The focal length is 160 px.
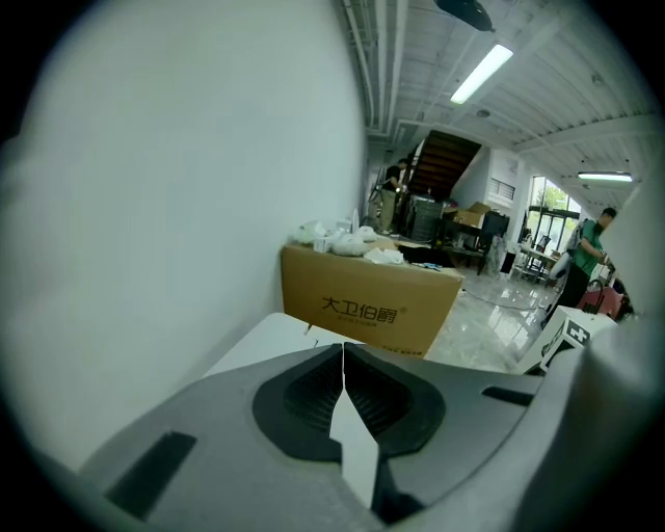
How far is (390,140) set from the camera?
3175mm

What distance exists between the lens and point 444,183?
11.525 feet

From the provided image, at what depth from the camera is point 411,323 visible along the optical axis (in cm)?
65.8

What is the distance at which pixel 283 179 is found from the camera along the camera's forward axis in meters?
0.60

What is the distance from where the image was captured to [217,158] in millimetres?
292

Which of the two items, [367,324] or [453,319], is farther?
[453,319]

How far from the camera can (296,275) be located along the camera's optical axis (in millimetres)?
706

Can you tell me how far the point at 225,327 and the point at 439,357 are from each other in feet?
4.05

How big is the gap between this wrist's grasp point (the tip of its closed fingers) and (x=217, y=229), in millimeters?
443

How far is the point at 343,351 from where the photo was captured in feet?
0.33

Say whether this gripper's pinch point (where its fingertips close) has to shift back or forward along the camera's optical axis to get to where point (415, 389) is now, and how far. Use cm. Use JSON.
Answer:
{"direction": "back", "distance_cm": 5.9}

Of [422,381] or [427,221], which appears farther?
[427,221]

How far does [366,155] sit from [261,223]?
385.3cm

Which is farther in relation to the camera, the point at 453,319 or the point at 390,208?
the point at 390,208

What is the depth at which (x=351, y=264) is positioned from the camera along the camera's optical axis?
62.2 cm

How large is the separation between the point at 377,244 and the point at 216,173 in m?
0.87

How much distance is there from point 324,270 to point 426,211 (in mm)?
3110

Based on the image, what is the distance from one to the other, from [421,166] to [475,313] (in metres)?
3.74

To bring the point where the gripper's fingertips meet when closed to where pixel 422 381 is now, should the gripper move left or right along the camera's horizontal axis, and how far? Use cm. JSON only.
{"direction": "right", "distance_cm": 3.0}

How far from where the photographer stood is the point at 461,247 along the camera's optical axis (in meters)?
2.73

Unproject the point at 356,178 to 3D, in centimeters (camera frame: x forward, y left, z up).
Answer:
(250.0, -34.9, 152.9)

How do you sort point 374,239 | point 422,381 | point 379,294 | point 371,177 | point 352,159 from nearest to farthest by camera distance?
1. point 422,381
2. point 379,294
3. point 374,239
4. point 352,159
5. point 371,177

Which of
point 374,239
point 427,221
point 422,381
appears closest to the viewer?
point 422,381

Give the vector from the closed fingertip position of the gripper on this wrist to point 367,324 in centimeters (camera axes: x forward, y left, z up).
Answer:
(59.5, -13.5, -22.1)

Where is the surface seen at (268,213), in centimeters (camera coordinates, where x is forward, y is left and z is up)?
(56.4, 26.4, 20.5)

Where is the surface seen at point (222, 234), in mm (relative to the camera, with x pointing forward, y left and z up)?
(381, 320, 90)

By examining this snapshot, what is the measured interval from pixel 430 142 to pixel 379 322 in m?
4.13
